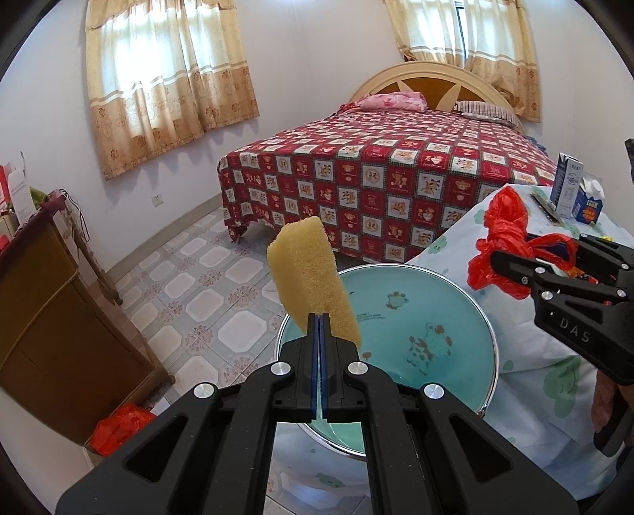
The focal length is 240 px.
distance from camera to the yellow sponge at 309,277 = 12cm
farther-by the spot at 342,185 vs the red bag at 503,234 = 71cm
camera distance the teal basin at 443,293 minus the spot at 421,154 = -39cm
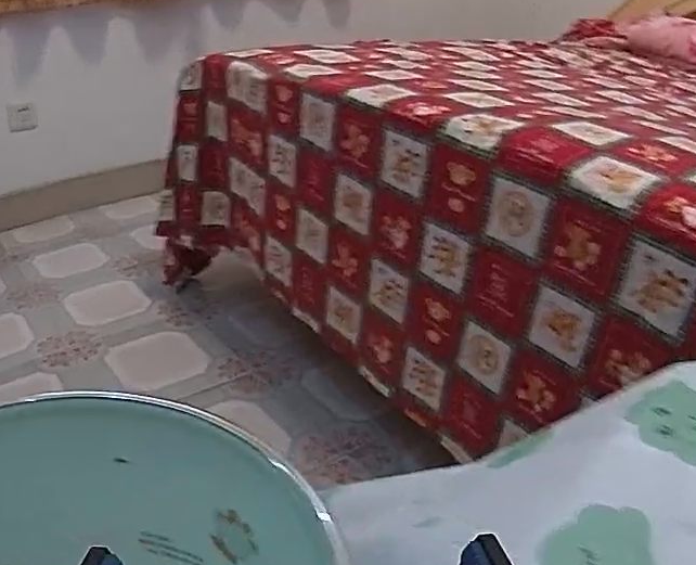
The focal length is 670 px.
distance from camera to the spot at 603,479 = 24cm
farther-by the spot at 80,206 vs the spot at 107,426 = 181cm
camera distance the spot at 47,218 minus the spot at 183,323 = 54cm
